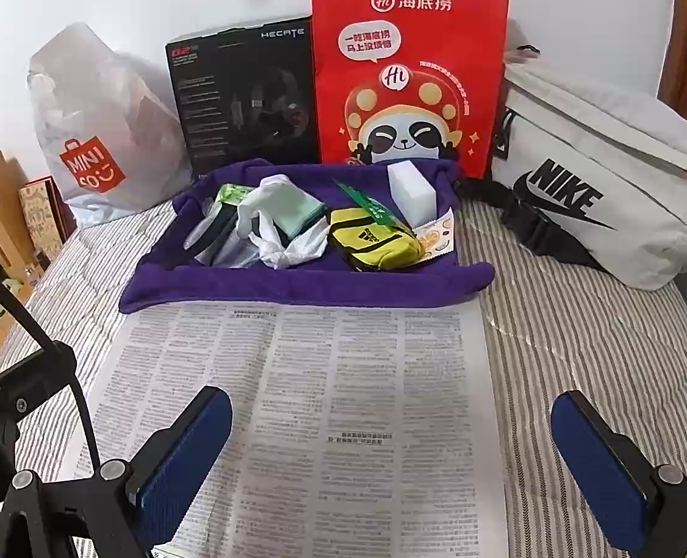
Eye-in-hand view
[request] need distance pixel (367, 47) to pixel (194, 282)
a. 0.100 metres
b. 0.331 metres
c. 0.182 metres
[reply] b. 0.331 metres
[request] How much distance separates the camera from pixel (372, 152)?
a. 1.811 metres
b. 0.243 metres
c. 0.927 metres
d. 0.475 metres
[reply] d. 0.475 metres
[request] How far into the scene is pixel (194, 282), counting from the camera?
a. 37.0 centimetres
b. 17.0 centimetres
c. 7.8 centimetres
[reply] a. 37.0 centimetres
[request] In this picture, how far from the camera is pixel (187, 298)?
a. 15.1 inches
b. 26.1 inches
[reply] a. 15.1 inches
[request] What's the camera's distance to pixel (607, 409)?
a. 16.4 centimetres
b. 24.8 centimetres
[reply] b. 24.8 centimetres
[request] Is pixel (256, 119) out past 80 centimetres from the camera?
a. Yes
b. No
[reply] b. No
